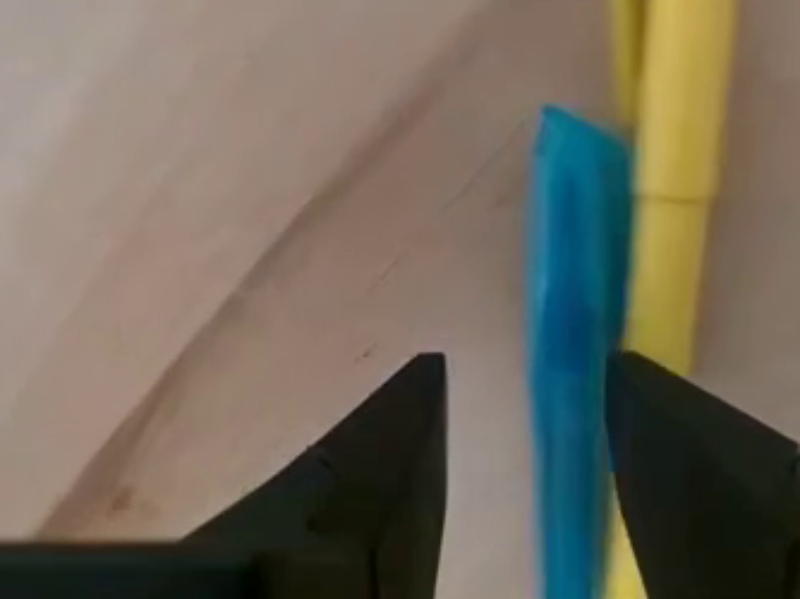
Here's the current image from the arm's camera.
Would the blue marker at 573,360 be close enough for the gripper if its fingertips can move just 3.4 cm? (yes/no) Yes.
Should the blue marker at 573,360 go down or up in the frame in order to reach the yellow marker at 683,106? up
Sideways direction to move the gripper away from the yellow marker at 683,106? left
